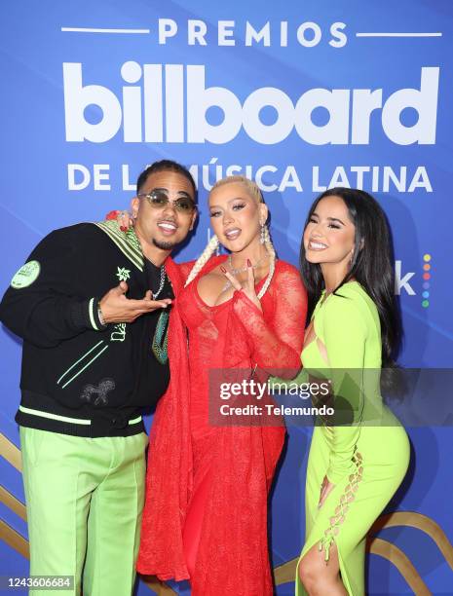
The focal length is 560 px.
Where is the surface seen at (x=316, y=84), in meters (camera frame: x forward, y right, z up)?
(2.40, 0.39, 0.92)

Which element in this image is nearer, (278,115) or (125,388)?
(125,388)

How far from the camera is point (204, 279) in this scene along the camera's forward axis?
2.23m

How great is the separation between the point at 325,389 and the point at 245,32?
1.52 meters

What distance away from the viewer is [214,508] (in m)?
2.07

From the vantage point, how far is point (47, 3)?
232 cm

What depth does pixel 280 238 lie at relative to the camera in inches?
99.3

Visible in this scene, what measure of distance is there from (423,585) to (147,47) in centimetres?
284

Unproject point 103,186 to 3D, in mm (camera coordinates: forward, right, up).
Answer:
(2449, -539, 490)

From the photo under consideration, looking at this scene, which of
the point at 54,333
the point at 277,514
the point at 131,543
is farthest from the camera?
the point at 277,514

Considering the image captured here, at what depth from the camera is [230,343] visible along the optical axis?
2016 millimetres

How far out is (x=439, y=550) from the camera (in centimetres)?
273

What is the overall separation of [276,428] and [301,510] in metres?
0.78

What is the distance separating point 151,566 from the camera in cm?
222

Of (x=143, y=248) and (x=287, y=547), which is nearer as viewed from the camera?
(x=143, y=248)

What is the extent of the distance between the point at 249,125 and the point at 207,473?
1464mm

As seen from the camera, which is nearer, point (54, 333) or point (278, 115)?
point (54, 333)

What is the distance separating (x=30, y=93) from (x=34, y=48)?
0.61 feet

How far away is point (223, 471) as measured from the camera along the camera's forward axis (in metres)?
2.06

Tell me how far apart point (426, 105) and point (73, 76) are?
1.52 m

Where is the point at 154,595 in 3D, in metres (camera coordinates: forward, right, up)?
(2.78, -0.36, -1.48)

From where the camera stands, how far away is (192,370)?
2.17 m

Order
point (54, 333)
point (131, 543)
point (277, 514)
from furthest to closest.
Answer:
1. point (277, 514)
2. point (131, 543)
3. point (54, 333)
